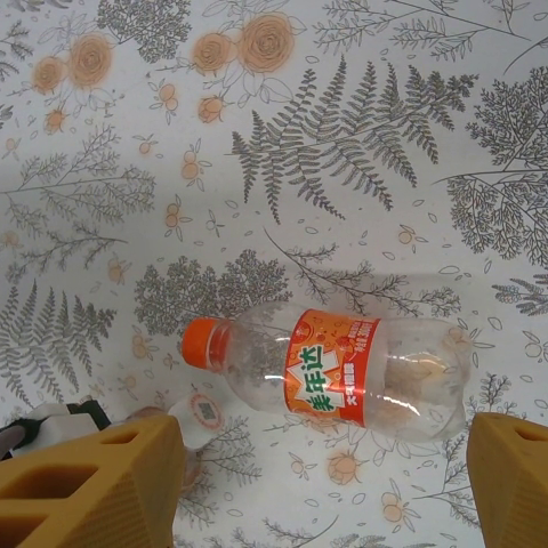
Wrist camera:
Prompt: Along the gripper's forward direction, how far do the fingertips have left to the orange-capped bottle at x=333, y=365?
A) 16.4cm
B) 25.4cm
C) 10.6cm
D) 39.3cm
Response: C

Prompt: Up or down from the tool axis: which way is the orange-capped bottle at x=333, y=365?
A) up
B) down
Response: B

